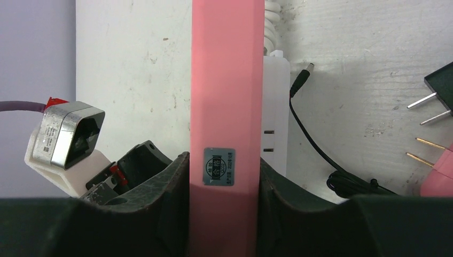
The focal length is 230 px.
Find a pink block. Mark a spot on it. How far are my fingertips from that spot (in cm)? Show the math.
Where the fingertips would meet: pixel (220, 156), depth: about 14.9 cm
Pink block: pixel (227, 21), depth: about 9.6 cm
Ahead = object depth - fingertip depth = 9.6 - 14.9 = -5.3 cm
Right of the fingertips: about 0.4 cm
Down from the fingertips: about -6.2 cm
Straight-line distance = sqrt(ahead^2 + right^2 + down^2) = sqrt((-5.3)^2 + 0.4^2 + (-6.2)^2) = 8.2 cm
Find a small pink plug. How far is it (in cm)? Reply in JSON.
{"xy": [438, 183], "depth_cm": 14.0}
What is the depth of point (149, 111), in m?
0.374
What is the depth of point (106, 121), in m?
0.485
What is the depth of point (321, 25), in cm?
19.5
